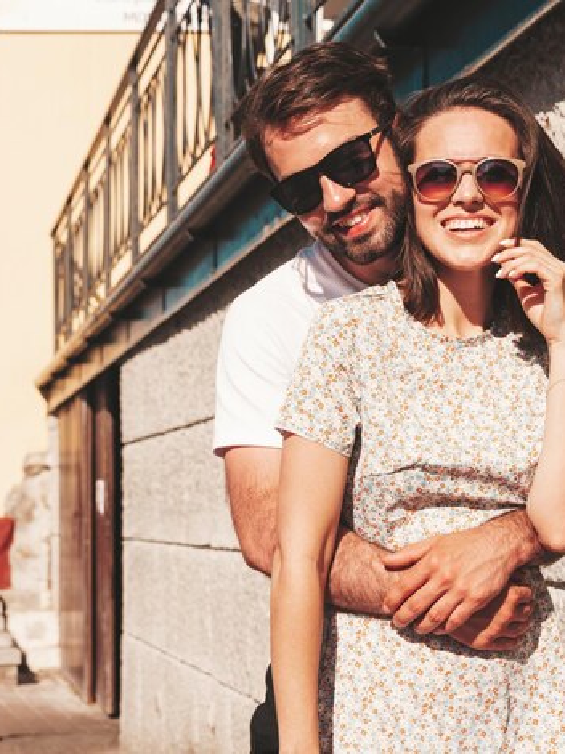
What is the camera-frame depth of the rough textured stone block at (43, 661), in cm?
1456.2
